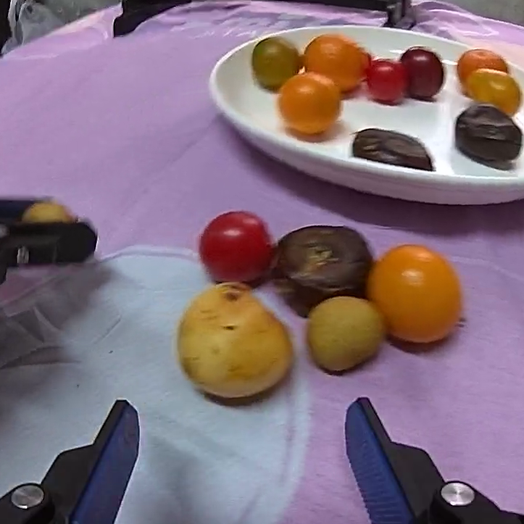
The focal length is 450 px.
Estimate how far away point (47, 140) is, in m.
0.297
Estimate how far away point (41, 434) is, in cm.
14.9
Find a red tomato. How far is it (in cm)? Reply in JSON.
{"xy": [235, 243], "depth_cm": 17.5}
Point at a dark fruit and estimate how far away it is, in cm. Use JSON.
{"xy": [324, 265], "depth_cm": 16.9}
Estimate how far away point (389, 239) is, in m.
0.201
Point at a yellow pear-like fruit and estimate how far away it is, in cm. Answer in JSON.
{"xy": [233, 343], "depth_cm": 13.7}
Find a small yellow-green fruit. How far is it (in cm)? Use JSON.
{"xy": [346, 334], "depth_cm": 14.6}
